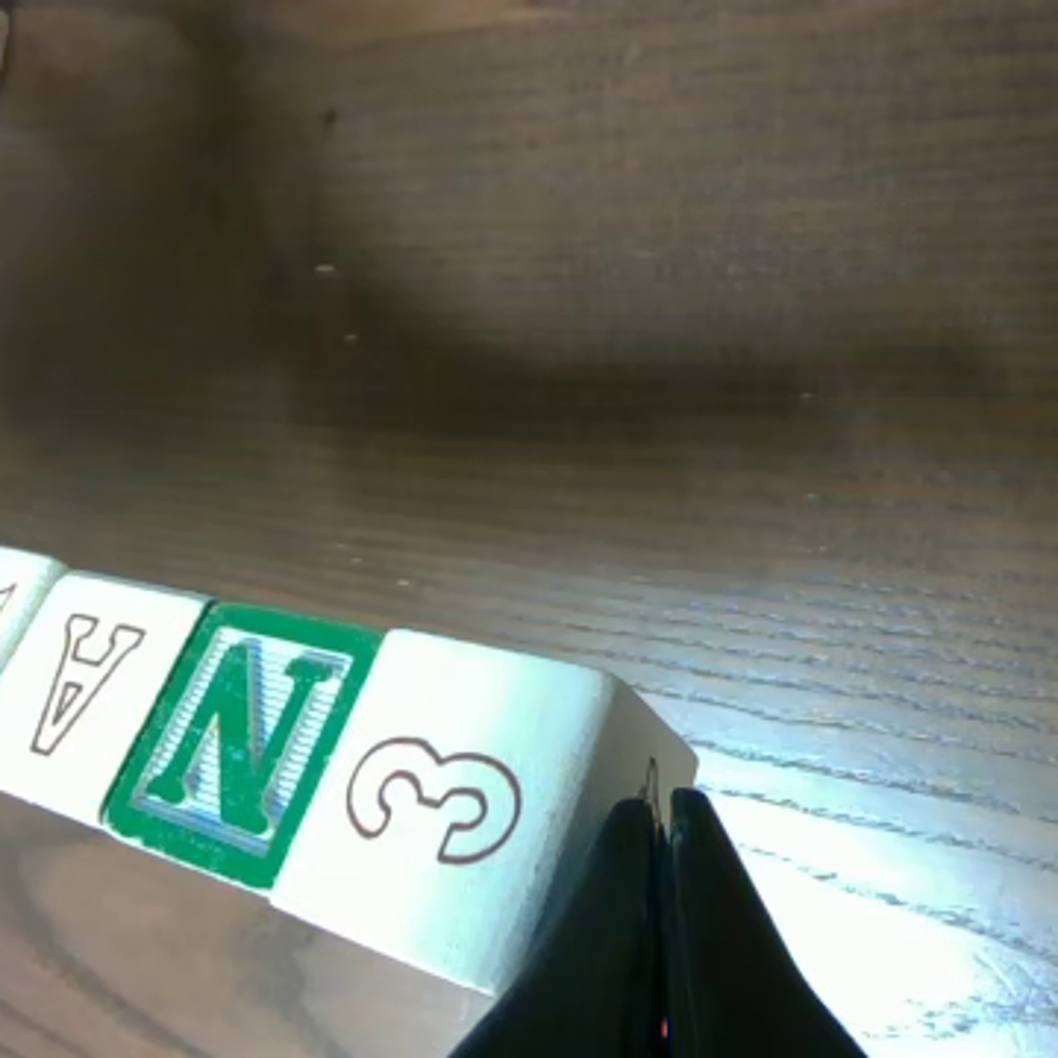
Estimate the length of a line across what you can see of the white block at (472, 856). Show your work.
True span ~ 3.1 cm
Opposite edges: (423, 969), (558, 662)
Apparent span = sqrt((558 - 423)**2 + (969 - 662)**2) = 335 px
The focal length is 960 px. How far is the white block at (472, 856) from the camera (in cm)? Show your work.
Depth = focal length * true span / apparent span = 960 * 3.1 / 335 = 8.9 cm
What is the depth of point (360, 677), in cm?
10.3
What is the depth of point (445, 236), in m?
0.210
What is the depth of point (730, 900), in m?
0.070
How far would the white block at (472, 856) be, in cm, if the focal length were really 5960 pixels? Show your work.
Depth = focal length * true span / apparent span = 5960 * 3.1 / 335 = 55.2 cm
